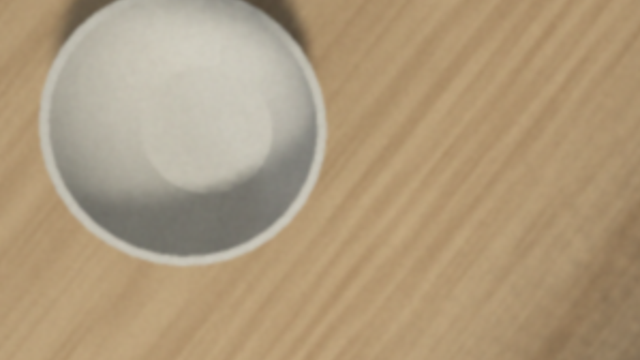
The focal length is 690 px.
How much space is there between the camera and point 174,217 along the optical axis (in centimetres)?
27.2

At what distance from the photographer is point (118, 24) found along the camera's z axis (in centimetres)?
25.4

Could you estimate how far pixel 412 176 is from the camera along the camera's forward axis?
28.1cm

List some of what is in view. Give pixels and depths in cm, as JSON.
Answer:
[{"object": "bowl", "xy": [183, 125], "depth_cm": 28.0}]

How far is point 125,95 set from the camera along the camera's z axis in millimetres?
275

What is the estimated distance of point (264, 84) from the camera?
10.81 inches

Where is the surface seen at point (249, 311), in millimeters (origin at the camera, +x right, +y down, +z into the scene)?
(-28, 53, 287)

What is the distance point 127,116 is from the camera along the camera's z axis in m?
0.278

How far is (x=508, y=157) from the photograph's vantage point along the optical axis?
0.278 m

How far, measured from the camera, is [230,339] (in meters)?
0.288
